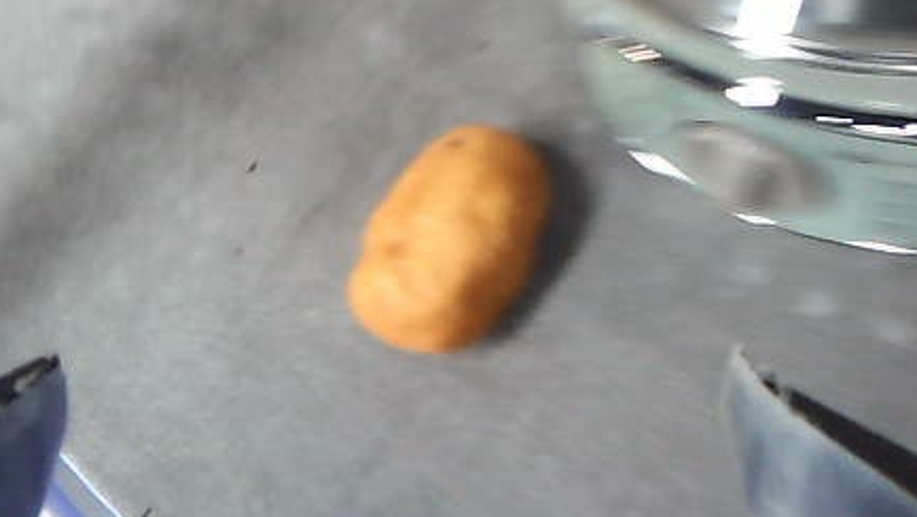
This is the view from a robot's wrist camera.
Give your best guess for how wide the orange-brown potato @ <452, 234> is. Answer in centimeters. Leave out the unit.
6
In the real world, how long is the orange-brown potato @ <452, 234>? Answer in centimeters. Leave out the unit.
9
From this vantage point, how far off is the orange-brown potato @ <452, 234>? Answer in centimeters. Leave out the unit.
34
